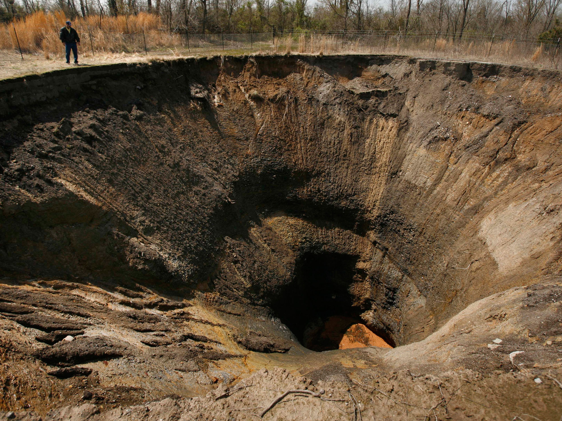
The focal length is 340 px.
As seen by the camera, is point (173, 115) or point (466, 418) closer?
point (466, 418)

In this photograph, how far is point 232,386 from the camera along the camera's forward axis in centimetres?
533

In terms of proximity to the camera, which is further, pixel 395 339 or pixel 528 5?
pixel 528 5

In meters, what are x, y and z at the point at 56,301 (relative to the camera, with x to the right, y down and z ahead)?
(-4.07, 1.65, 6.13)

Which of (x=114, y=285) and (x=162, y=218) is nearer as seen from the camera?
(x=114, y=285)

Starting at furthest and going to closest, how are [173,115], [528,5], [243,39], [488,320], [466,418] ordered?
1. [528,5]
2. [243,39]
3. [173,115]
4. [488,320]
5. [466,418]

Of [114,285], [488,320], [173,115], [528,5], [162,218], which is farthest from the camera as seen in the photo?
[528,5]

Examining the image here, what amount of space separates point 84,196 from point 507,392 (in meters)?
8.77

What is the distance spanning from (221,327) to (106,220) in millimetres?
3765

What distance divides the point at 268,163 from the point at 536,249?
27.2 feet

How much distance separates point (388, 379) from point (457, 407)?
1.00 metres

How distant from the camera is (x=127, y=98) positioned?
1012cm

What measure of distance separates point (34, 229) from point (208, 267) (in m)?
4.32

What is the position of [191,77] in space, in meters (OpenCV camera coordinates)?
(-3.16, -4.68, 11.91)

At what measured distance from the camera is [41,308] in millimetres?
5772

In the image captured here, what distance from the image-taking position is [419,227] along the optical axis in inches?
460

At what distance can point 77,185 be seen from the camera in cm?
789

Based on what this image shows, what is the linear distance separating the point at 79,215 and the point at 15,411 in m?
4.70

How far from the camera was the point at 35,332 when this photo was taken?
513 cm

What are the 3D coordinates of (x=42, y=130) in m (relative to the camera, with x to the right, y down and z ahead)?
(-5.68, -1.91, 7.98)

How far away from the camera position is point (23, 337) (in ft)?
16.0

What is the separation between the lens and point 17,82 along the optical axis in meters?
7.88

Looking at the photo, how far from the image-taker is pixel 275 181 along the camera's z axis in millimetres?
12825
